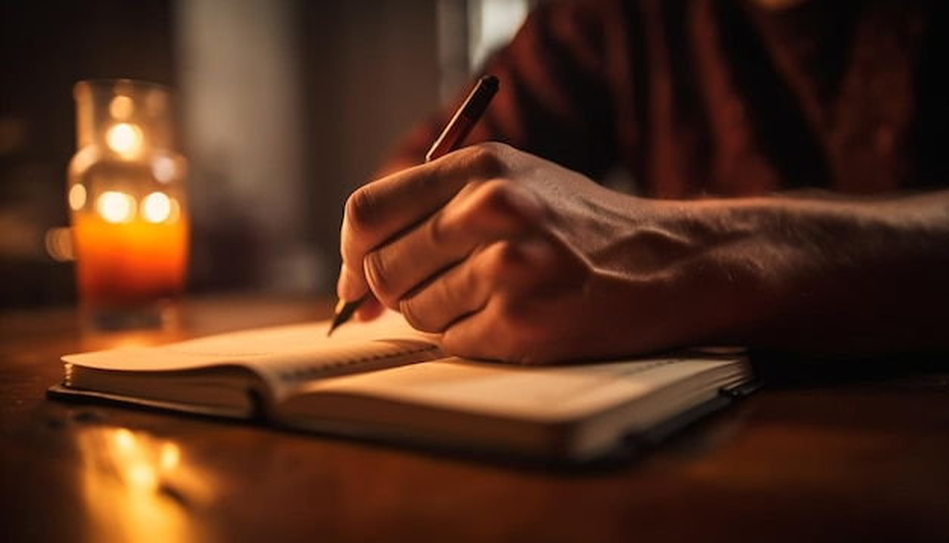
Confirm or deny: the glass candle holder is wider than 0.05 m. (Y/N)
Y

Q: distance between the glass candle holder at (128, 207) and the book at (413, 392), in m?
~0.422 m

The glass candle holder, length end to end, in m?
~0.155 m

